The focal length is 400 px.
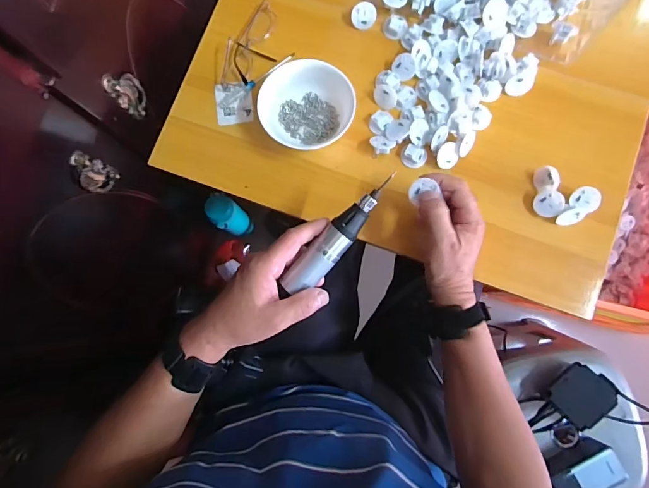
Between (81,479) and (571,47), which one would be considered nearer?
(81,479)

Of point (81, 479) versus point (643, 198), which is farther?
point (643, 198)

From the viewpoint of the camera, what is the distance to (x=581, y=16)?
0.508 meters

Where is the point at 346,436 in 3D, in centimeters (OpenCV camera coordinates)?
(2.2, 18.9, 38.9)

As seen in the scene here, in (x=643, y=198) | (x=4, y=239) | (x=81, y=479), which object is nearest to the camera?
(x=81, y=479)

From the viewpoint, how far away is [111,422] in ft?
1.219

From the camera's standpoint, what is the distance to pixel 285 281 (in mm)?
402

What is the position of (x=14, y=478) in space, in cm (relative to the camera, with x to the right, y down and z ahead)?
(-37.2, 28.2, 47.6)

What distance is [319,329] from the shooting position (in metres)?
0.564

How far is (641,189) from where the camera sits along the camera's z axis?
89.0 cm

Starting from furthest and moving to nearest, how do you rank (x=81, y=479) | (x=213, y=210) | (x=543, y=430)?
(x=213, y=210) > (x=543, y=430) > (x=81, y=479)

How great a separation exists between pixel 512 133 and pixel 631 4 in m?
0.200

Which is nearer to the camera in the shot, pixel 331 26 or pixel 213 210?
pixel 331 26

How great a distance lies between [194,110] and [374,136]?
0.794 ft

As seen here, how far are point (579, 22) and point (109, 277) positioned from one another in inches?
29.53

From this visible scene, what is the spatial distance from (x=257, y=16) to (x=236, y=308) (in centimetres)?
40.7

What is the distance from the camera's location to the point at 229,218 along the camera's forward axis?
0.791 meters

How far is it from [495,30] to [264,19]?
30.5cm

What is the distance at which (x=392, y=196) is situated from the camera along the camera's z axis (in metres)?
0.496

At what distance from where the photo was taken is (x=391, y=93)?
50.1 cm

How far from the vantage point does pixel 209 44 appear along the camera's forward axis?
53.9cm

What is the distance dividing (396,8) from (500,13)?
0.426ft

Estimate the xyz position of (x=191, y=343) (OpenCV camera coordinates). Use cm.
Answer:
(-12.5, 9.3, 37.1)
